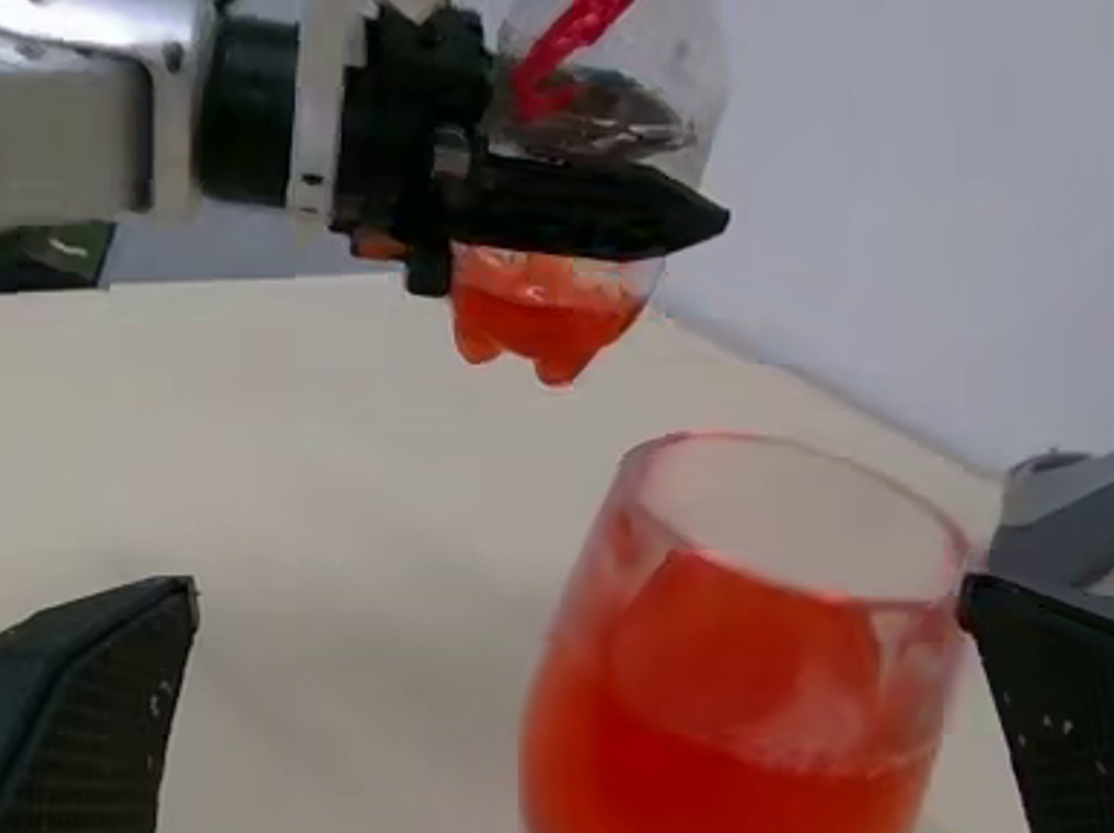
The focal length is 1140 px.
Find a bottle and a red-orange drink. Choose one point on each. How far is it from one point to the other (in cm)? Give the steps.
Bottle: at (632, 24), depth ≈ 27.3 cm
Red-orange drink: at (554, 313), depth ≈ 31.5 cm
Offset in the image plane ≈ 6.5 cm
Depth offset = 31.5 - 27.3 = 4.2 cm
Distance = sqrt(offset in the image plane^2 + depth offset^2) = sqrt(6.5^2 + 4.2^2) = 7.7 cm
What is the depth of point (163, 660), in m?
0.093
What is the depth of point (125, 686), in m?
0.084
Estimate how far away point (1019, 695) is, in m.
0.095
